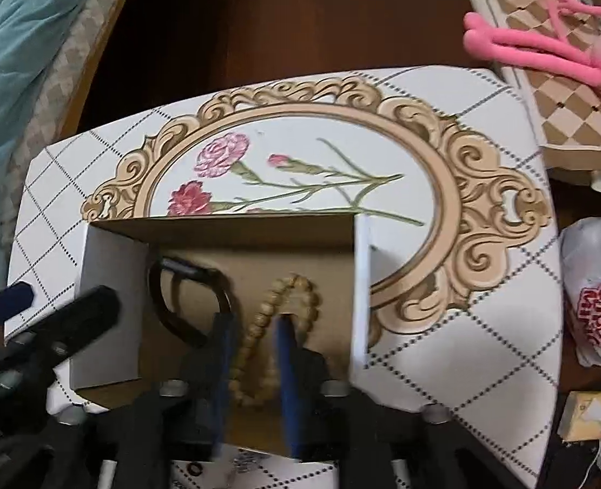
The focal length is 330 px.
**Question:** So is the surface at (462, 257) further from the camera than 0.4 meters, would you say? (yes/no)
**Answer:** No.

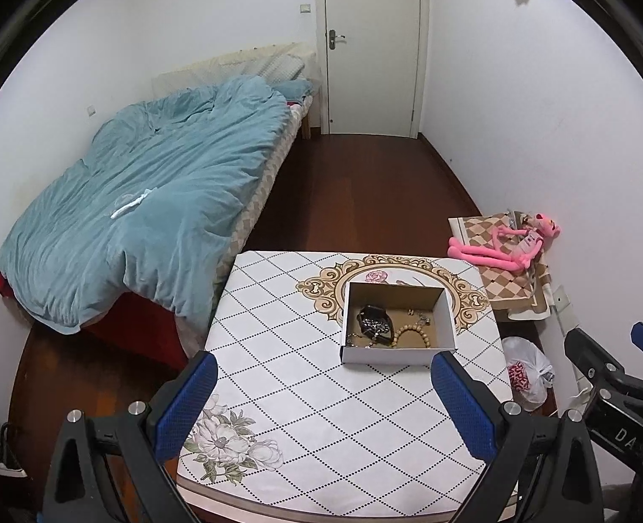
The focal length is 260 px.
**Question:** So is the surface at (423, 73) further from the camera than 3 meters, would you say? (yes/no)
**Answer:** No.

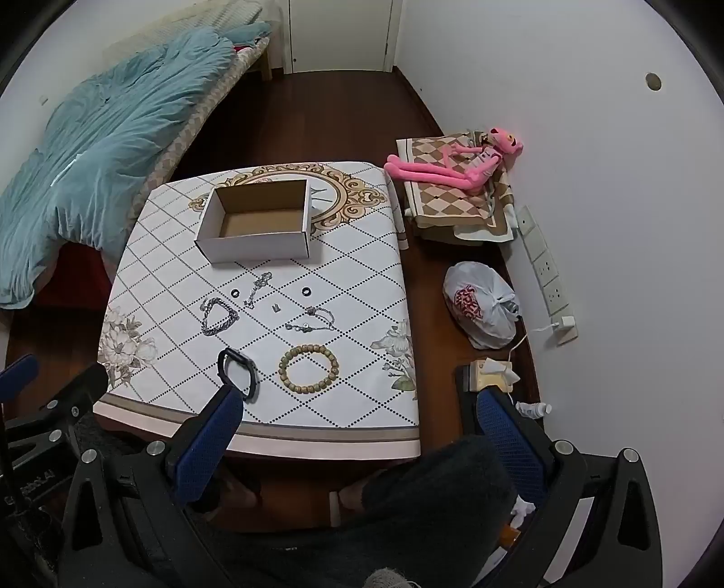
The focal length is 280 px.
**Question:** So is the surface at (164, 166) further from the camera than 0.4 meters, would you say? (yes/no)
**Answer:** Yes.

